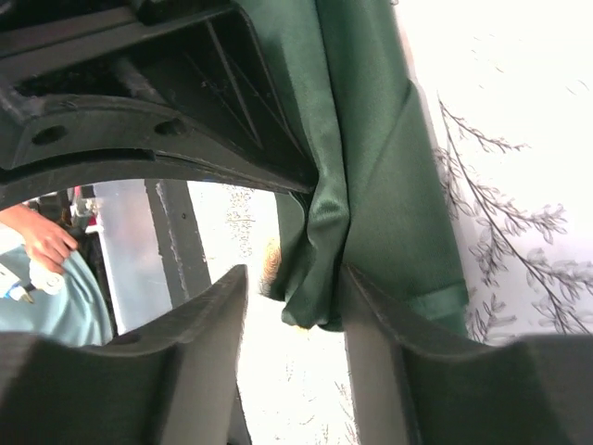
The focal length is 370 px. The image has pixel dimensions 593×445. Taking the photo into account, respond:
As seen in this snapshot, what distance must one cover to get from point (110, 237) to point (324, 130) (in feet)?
2.118

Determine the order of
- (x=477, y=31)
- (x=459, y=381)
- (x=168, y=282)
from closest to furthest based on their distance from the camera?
1. (x=459, y=381)
2. (x=477, y=31)
3. (x=168, y=282)

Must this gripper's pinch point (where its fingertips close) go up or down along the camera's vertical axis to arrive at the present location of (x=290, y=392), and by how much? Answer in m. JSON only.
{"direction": "down", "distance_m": 0.092}

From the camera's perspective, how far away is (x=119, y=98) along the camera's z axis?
9.0 cm

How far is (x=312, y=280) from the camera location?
6.58 inches

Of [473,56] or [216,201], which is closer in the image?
[473,56]

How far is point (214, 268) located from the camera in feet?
1.018

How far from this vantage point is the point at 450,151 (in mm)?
130

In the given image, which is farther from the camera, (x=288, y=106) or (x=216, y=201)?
(x=216, y=201)

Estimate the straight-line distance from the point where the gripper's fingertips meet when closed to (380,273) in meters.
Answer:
0.035

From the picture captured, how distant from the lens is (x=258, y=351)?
270 mm

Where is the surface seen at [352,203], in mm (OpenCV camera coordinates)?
(23, -9, 148)

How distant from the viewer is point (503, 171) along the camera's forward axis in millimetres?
116

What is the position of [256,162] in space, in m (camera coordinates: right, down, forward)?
(-0.015, -0.024, 0.139)

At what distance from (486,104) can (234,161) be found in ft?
0.288

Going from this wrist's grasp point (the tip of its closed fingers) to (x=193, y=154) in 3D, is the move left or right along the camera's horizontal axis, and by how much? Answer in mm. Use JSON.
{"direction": "left", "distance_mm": 34}

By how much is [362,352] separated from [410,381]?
4.2cm

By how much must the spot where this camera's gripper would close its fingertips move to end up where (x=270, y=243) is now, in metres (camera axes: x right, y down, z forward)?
(-0.016, -0.008, 0.085)

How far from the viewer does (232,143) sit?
0.128 meters

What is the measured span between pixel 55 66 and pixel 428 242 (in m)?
0.118

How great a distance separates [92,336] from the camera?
0.974 m

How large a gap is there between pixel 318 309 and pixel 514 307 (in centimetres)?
8.1

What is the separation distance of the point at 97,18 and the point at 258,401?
0.268m

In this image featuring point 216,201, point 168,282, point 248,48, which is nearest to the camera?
point 248,48

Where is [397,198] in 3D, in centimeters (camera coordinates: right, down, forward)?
(3.6, -1.0, 13.1)

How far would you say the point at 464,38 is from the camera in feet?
0.393
